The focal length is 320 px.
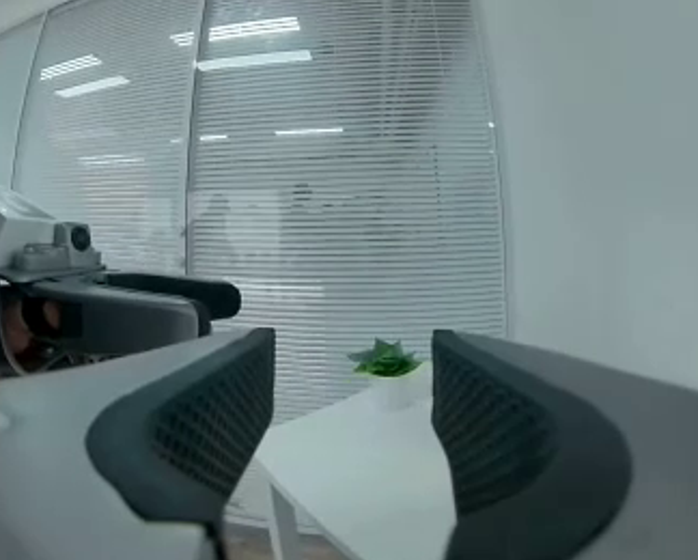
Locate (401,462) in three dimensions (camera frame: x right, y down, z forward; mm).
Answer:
(95, 344, 615)

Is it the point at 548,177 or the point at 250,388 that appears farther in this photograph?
the point at 548,177

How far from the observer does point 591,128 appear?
811 mm

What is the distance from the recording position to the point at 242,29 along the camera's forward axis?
0.953 meters

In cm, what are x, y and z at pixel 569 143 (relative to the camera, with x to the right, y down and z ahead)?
(74.5, -40.7, 89.5)

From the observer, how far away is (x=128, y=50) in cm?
101.7

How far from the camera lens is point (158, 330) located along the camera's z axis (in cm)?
14.8

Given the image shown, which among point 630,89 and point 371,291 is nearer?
point 630,89

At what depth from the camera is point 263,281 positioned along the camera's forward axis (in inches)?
45.00

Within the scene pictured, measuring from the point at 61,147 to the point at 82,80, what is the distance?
1.092 feet

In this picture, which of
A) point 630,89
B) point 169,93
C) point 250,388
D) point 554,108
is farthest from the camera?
point 169,93

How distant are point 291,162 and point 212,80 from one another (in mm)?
462

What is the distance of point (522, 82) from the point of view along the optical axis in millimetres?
889

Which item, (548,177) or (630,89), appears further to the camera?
(548,177)

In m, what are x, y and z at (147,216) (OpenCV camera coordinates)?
(-0.779, -0.203, 1.140)

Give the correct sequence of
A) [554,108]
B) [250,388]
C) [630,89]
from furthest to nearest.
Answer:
1. [554,108]
2. [630,89]
3. [250,388]

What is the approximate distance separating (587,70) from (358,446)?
1210mm

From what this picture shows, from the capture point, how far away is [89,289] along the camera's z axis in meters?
0.143

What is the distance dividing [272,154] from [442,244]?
25.88 inches

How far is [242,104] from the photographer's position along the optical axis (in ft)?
3.335

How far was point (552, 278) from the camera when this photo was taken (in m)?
1.020

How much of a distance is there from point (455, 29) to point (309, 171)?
29.40 inches

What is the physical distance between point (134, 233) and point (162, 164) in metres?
0.300
